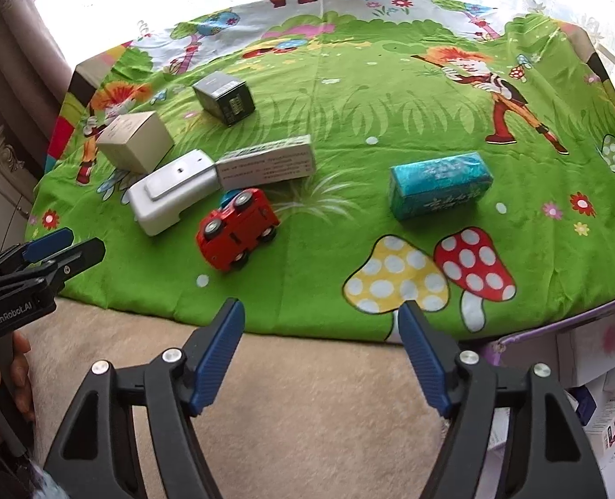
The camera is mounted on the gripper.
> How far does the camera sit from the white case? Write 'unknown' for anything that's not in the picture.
The distance between the lens and the white case is 199 mm.
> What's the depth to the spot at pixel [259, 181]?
Measured from the camera, the spot at pixel [259, 181] is 192 mm away.
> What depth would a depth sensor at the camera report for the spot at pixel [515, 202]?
The depth at the spot at pixel [515, 202] is 165 mm.
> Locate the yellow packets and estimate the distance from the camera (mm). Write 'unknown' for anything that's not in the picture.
unknown
